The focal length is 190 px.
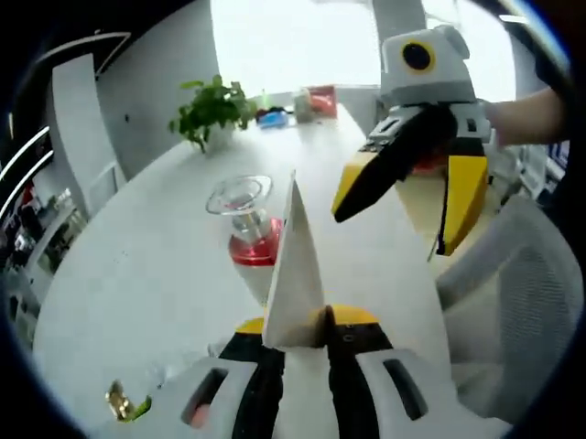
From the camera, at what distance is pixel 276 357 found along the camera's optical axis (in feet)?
0.22

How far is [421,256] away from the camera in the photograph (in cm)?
24.1

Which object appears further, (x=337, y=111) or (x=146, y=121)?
(x=146, y=121)

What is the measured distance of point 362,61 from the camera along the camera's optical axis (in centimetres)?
153.2

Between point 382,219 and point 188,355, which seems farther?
point 382,219

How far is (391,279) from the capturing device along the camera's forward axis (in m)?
0.23

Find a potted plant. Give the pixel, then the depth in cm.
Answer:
(215,110), 61.1 cm

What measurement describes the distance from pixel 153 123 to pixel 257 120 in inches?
86.34

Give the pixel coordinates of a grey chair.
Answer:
(522, 293)

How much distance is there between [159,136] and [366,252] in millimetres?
3083

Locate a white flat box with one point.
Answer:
(295,265)

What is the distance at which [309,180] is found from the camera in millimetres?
442

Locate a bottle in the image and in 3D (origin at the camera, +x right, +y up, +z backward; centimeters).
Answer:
[249,229], at (-2.9, -0.6, -11.4)

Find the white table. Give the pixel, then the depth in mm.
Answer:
[137, 265], 290 mm

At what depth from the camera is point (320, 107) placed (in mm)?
1032

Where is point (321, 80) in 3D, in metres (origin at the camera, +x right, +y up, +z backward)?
(0.269, 1.537, -1.749)

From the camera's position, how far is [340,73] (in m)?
1.67

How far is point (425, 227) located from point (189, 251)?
1636 mm

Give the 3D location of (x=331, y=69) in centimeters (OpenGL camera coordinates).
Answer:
(37.7, 164.2, -164.9)

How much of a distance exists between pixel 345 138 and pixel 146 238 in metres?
0.70

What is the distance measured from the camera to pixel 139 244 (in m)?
0.34
